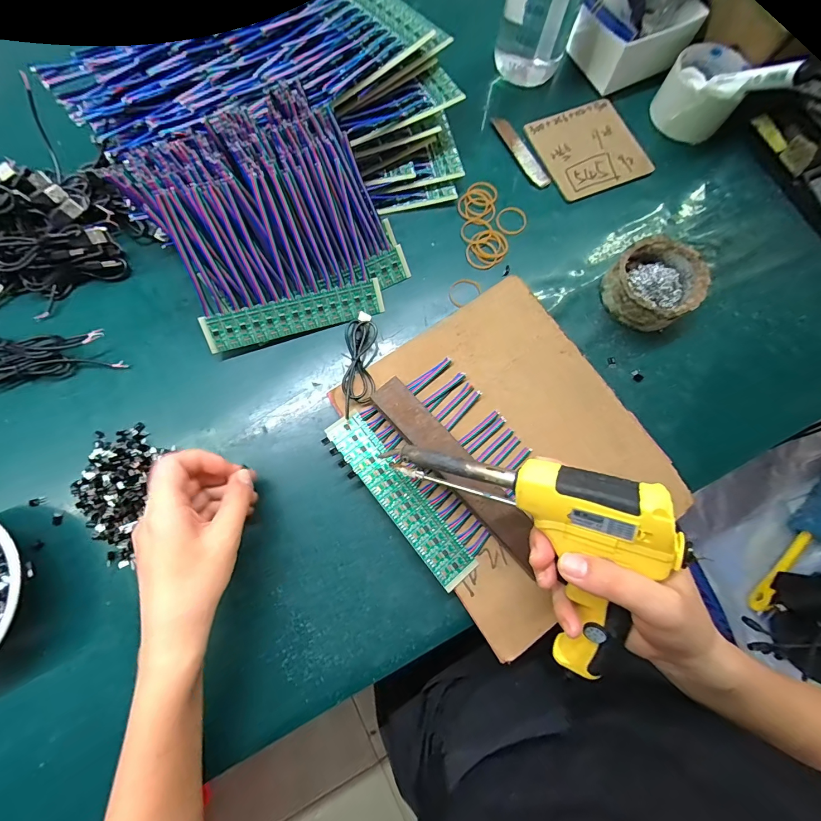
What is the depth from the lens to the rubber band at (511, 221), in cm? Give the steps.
Edges: (494, 221), (527, 221)
Real size across the line of sight ≈ 3.5 cm
Size in pixels = 527 - 494 = 33 px
Focal length ≈ 380 px
Depth = focal length * real size / size in pixels = 380 * 3.5 / 33 = 40.3 cm
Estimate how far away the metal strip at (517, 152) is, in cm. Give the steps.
Edges: (497, 118), (545, 188)
Real size across the line of sight ≈ 9.6 cm
Size in pixels = sqrt((545 - 497)^2 + (188 - 118)^2) = 85 px
Depth = focal length * real size / size in pixels = 380 * 9.6 / 85 = 42.9 cm
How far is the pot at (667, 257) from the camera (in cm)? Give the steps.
Edges: (691, 247), (617, 321)
Real size across the line of sight ≈ 10.3 cm
Size in pixels = sqrt((691 - 617)^2 + (321 - 247)^2) = 105 px
Depth = focal length * real size / size in pixels = 380 * 10.3 / 105 = 37.3 cm
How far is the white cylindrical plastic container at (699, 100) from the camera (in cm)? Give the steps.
Edges: (728, 47), (673, 140)
Real size across the line of sight ≈ 12.2 cm
Size in pixels = sqrt((728 - 673)^2 + (140 - 47)^2) = 108 px
Depth = focal length * real size / size in pixels = 380 * 12.2 / 108 = 42.9 cm
